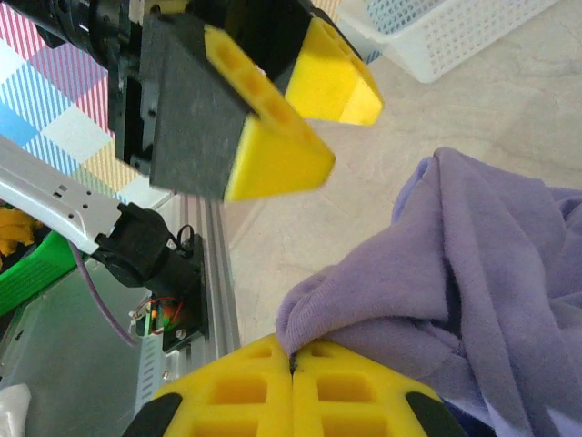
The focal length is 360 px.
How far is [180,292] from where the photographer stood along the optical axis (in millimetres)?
486

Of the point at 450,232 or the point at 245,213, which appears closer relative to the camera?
the point at 450,232

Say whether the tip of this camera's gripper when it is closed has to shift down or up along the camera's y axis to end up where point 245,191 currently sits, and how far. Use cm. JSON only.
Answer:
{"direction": "up", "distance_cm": 4.5}

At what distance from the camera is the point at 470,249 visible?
93mm

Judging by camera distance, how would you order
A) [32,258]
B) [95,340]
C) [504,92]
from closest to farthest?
1. [504,92]
2. [95,340]
3. [32,258]

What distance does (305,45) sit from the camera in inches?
7.68

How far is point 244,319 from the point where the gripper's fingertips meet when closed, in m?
0.34

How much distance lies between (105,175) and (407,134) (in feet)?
1.91

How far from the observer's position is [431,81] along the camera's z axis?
1.649ft

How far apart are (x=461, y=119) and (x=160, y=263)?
41.7 cm

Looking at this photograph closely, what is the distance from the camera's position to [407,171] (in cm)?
42.6

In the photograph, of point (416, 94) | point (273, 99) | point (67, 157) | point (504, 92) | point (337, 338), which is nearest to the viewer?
point (337, 338)

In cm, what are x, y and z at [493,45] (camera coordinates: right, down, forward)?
(28.2, -23.9, 48.4)

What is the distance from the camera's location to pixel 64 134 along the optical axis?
2.138 ft

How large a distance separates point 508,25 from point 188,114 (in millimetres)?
524

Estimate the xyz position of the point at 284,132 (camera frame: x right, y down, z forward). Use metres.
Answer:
(-0.001, -0.028, 0.114)

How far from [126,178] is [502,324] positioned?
762mm

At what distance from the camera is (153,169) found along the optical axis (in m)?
0.13

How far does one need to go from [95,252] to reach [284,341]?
15.95 inches

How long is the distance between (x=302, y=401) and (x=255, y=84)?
3.85 inches

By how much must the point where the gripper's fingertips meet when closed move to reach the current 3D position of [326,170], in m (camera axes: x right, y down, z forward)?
(0.013, -0.053, 0.038)

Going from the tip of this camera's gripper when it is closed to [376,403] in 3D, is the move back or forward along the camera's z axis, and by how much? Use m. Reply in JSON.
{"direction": "back", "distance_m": 0.032}

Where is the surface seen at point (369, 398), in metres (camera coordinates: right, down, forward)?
(0.016, 0.034, 0.068)

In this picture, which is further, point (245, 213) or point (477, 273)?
point (245, 213)

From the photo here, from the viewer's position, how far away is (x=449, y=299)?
0.09m

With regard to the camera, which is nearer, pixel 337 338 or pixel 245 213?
pixel 337 338

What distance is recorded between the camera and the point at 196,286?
1.639 feet
